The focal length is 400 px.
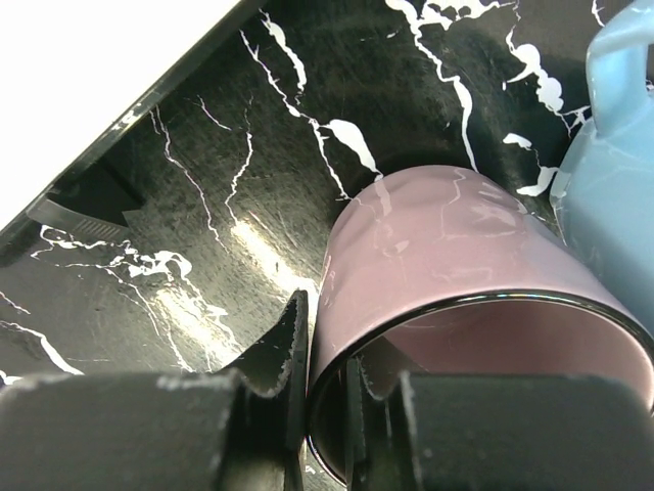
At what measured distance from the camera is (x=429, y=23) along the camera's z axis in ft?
0.461

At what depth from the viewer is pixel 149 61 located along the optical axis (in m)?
0.125

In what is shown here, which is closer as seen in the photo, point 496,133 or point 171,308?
point 496,133

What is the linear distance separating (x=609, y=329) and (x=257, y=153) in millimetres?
133

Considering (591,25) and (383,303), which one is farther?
(591,25)

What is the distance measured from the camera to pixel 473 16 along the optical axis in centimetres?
13.9

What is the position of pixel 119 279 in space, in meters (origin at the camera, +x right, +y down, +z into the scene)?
(-0.104, 0.015, 0.194)

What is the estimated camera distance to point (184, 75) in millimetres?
133

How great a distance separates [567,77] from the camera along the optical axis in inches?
5.75

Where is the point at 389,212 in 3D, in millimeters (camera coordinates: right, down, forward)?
(19, -12, 130)

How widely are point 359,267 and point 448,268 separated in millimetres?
27

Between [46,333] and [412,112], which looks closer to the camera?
[412,112]

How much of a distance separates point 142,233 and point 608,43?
179 millimetres

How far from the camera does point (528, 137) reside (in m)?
0.156

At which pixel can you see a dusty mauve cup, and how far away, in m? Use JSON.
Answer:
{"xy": [450, 247], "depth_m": 0.102}

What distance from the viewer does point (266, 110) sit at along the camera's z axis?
0.513 feet

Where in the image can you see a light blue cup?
(613, 174)

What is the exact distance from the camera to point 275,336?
10.1 centimetres

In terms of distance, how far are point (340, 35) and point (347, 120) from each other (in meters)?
0.030
